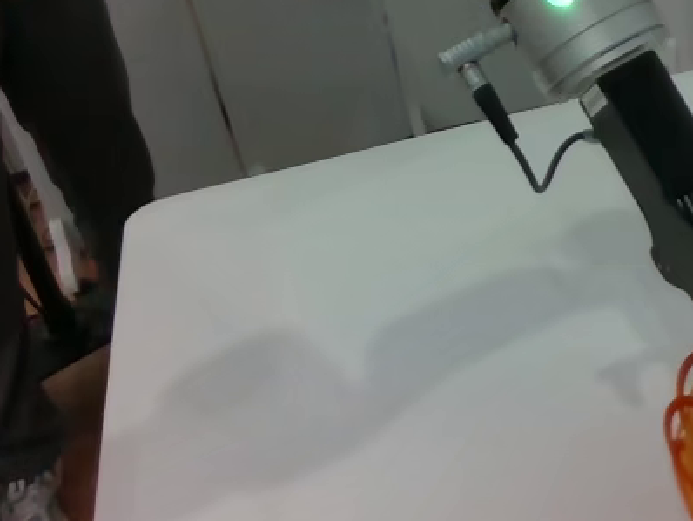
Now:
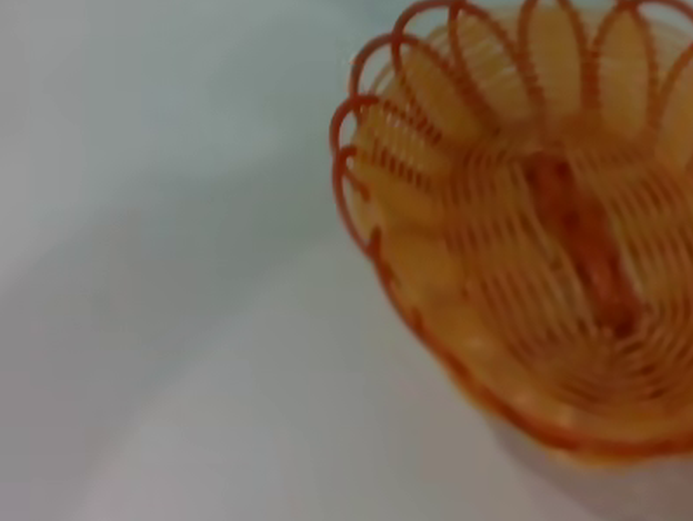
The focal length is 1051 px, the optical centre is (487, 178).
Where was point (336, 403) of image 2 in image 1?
out of view
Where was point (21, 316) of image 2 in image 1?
out of view
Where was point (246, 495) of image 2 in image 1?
out of view
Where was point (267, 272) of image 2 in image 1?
out of view
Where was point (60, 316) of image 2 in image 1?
out of view
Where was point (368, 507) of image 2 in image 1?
out of view
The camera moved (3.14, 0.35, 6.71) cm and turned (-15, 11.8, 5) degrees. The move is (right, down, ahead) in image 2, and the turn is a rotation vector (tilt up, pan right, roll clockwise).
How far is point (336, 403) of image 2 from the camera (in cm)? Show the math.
In image 1: out of view, so can't triangulate
Depth by eye ≈ 32.1 cm
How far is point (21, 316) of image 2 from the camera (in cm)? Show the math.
In image 1: out of view, so can't triangulate
Depth by eye ≈ 35.6 cm
